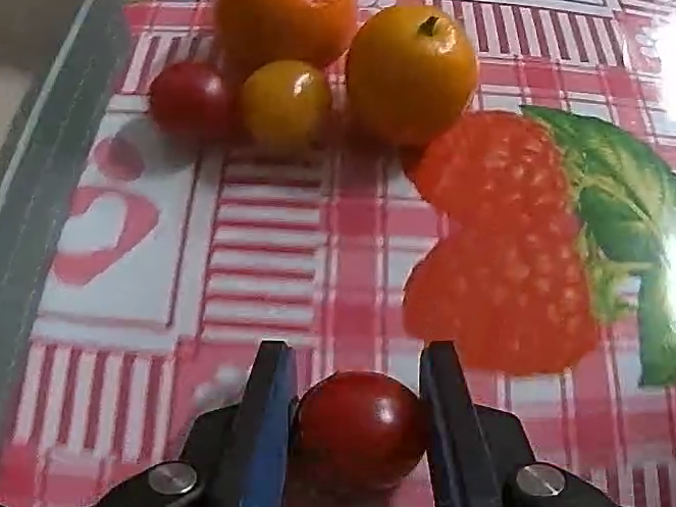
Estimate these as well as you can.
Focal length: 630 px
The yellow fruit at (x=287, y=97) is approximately 22 millimeters in width.
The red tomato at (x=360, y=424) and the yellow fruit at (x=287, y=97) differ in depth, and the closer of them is the red tomato.
